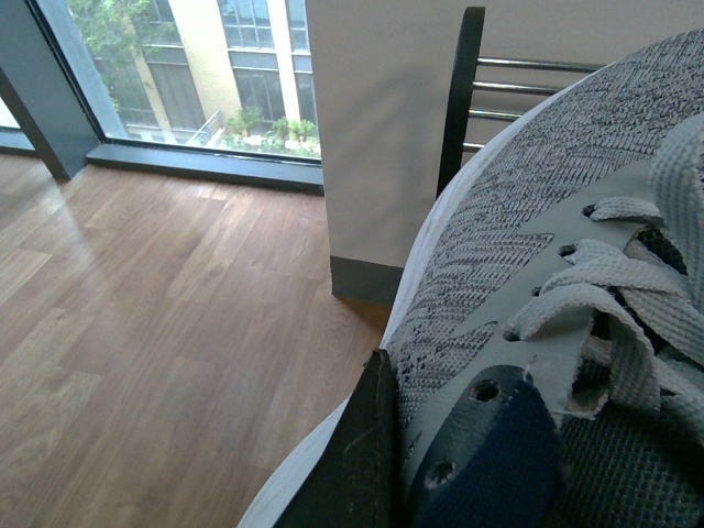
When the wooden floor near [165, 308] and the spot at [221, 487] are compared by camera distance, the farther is the wooden floor near [165, 308].
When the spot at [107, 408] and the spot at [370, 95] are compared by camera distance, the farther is the spot at [107, 408].
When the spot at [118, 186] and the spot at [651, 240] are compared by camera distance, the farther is the spot at [118, 186].
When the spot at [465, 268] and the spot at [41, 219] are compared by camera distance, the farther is the spot at [41, 219].
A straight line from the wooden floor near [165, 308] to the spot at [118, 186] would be 54.4 cm long.
